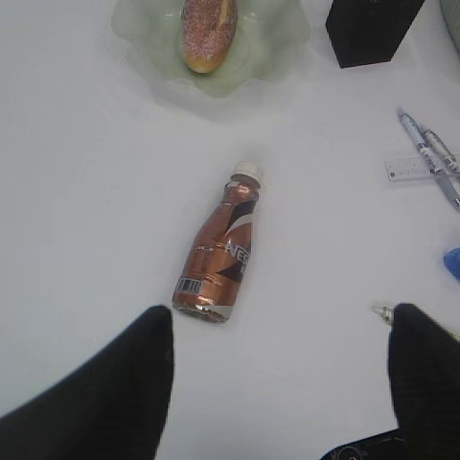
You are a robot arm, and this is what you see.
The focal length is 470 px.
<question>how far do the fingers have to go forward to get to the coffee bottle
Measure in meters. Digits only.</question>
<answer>0.292</answer>
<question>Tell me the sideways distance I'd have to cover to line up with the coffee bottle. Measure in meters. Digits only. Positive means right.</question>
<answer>-0.052</answer>
